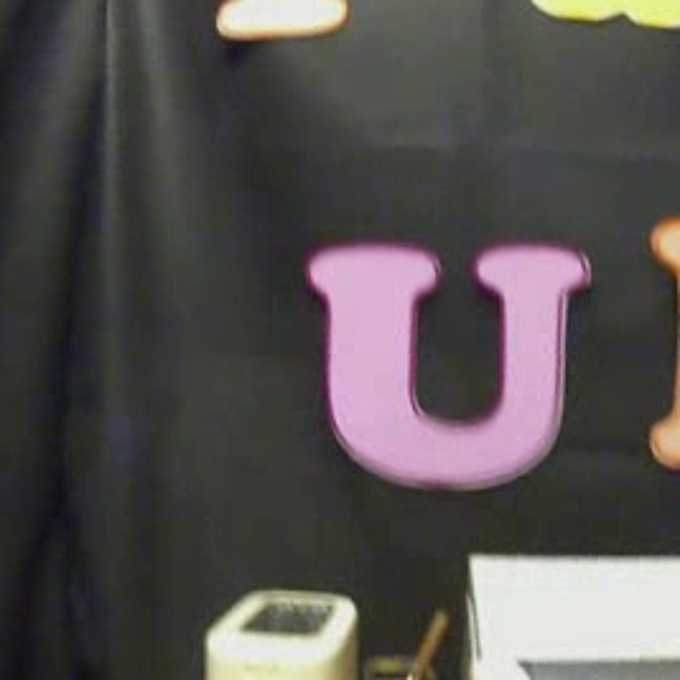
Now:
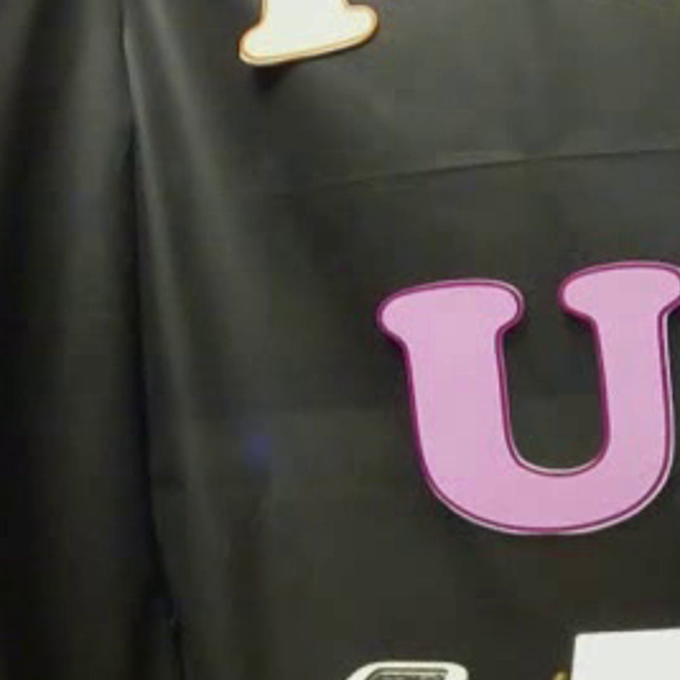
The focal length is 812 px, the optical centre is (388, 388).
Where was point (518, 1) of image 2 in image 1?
[475, 13]
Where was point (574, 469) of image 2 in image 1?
[467, 427]
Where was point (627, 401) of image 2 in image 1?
[523, 368]
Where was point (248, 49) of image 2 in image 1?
[224, 21]
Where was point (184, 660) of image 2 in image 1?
[75, 580]
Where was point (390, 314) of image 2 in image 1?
[319, 268]
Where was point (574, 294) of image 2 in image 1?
[487, 268]
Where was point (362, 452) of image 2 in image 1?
[271, 396]
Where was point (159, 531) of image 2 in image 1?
[65, 454]
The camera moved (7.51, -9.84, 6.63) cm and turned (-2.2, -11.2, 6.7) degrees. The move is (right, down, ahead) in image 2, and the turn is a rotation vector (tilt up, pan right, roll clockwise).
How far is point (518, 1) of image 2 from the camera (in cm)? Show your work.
Same point in image 1: (475, 13)
Lens distortion: too large to triangulate
Estimated depth: about 77.0 cm
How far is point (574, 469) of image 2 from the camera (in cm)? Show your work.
Same point in image 1: (467, 427)
Lens distortion: too large to triangulate
Estimated depth: about 78.0 cm
